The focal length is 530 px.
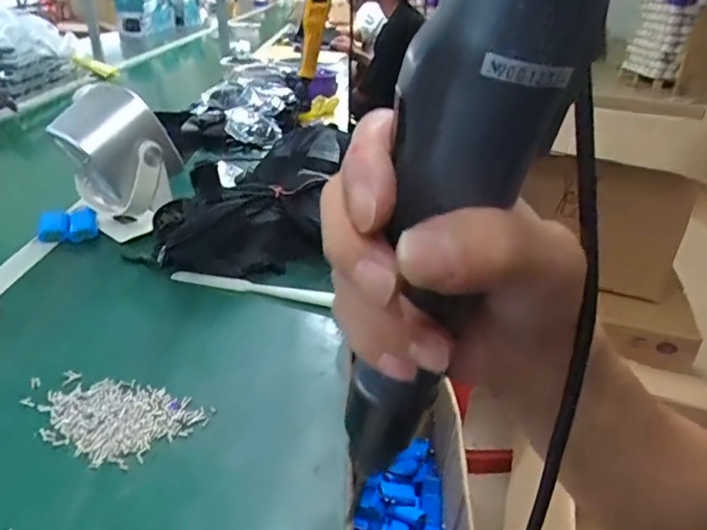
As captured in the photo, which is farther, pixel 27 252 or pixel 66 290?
pixel 27 252

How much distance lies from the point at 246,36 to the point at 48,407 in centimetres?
199.3

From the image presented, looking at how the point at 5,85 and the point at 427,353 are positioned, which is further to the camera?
the point at 5,85

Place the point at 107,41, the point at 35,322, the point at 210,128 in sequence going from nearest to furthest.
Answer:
1. the point at 35,322
2. the point at 210,128
3. the point at 107,41

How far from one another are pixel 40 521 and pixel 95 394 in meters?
0.117

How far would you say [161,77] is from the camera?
8.442ft

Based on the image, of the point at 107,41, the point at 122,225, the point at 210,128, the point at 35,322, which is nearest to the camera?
the point at 35,322

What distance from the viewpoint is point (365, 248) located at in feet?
0.484

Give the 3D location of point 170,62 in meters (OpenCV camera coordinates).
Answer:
(-0.880, -0.973, 2.538)

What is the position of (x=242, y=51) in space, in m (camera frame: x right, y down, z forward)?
(-0.455, -0.870, 2.155)

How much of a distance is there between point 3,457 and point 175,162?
1.394ft

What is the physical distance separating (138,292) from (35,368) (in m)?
0.147

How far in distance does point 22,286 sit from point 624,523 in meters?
0.635

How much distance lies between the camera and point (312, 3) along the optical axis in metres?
0.855

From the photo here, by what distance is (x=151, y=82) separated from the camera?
8.423 ft

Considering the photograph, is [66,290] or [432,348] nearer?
[432,348]

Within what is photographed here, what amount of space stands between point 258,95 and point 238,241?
586 mm

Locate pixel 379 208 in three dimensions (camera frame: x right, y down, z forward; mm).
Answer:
(7, -15, 142)

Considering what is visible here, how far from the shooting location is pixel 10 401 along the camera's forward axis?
0.455 meters

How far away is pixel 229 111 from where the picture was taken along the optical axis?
43.12 inches

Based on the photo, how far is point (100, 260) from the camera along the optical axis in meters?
0.662

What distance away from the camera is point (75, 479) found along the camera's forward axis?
15.58 inches

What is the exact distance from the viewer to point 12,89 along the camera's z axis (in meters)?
1.272
